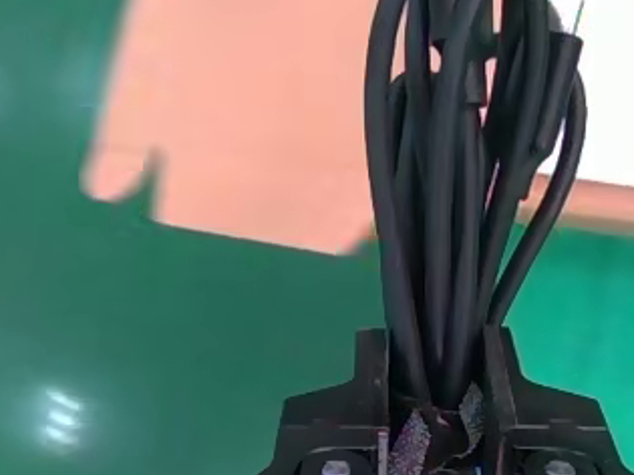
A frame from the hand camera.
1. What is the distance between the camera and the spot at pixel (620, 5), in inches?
15 inches.
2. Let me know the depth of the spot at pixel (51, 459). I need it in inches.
22 inches.
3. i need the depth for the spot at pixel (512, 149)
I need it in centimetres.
16 centimetres.
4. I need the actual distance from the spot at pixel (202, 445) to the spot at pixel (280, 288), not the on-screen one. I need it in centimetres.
11 centimetres.
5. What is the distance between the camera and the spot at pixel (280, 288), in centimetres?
48 centimetres.
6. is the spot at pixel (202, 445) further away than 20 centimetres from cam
Yes.
